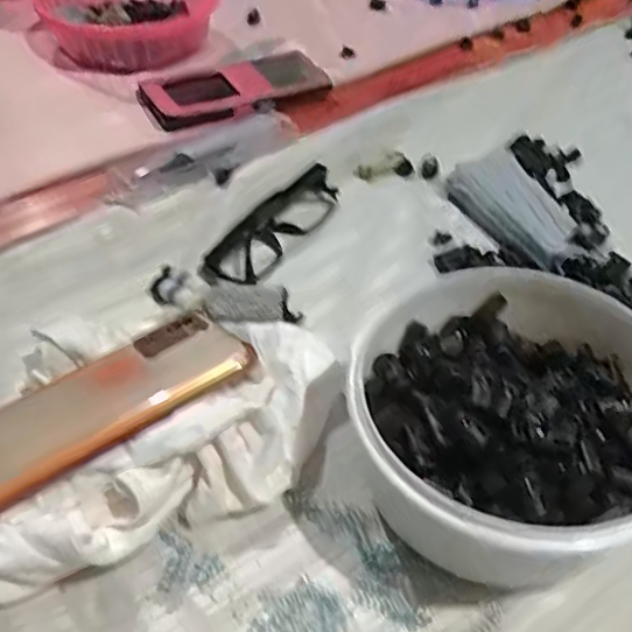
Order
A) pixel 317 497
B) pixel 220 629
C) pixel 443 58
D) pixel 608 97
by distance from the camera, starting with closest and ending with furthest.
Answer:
1. pixel 220 629
2. pixel 317 497
3. pixel 608 97
4. pixel 443 58

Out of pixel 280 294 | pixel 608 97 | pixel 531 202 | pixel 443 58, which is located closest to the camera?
pixel 280 294

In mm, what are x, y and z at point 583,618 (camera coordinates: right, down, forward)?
(128, 145, 305)

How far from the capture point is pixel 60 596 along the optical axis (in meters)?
0.31

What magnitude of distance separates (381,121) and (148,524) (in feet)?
1.36

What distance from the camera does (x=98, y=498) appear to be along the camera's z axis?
0.32m

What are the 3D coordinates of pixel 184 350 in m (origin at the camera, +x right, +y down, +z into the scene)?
(-0.072, 0.020, 0.374)

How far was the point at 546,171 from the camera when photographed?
56.3cm

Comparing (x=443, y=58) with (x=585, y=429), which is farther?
(x=443, y=58)

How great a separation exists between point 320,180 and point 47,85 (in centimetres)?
40.2

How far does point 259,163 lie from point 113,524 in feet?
1.09

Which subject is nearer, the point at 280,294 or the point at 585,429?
the point at 585,429

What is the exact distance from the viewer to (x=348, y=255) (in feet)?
1.61

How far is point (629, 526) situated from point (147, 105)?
588mm

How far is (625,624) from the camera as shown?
302 mm

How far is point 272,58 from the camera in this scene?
2.384 ft

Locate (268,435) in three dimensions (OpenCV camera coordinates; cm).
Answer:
(-2.5, 6.4, 35.4)

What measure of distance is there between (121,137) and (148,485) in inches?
19.77

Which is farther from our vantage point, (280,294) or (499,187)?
(499,187)

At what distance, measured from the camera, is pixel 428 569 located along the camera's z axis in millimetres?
320

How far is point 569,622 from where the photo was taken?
0.995 feet

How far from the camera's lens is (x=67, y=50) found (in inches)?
32.33

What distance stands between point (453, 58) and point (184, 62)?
0.28 meters
